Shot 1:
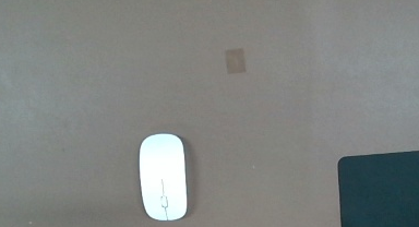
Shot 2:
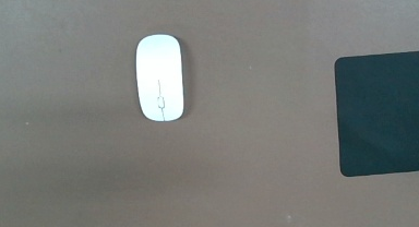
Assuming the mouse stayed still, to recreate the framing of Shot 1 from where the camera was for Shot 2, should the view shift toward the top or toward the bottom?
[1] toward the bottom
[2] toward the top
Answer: [2] toward the top
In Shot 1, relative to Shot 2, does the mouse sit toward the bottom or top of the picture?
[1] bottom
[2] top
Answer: [1] bottom
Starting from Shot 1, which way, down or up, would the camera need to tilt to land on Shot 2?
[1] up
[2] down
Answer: [2] down
